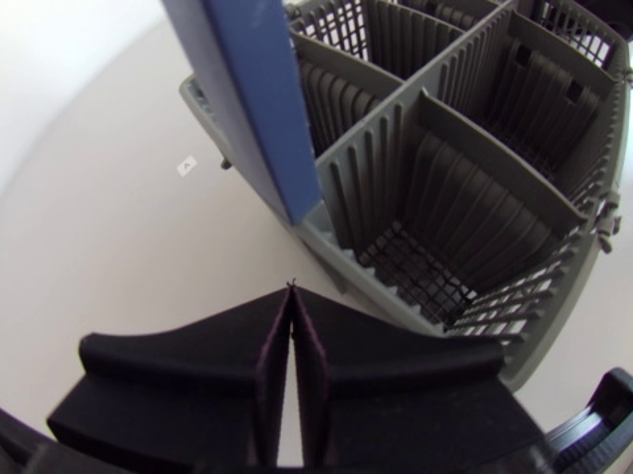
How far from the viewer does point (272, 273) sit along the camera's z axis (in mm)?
193

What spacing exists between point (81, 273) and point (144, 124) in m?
0.18

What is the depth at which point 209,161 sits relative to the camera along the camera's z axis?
236 mm

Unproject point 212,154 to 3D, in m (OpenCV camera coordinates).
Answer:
(-0.088, -0.070, 0.238)

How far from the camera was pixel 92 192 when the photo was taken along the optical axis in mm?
258

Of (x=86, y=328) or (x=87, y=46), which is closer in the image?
(x=86, y=328)

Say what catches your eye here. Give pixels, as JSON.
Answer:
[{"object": "blue handle", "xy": [257, 94]}]

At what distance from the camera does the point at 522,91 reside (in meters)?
0.17

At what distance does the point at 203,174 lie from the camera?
0.764 ft

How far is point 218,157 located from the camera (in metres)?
0.24

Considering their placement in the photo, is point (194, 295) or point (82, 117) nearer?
point (194, 295)

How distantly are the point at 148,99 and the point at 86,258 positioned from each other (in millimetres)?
204

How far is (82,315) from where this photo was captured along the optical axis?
20.9cm

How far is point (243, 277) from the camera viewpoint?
19.6 centimetres

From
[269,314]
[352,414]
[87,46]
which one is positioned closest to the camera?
[352,414]

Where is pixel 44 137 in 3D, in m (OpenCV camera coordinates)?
(-0.490, -0.171, 0.349)

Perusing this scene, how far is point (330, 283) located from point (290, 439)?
103 mm

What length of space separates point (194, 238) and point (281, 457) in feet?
0.55
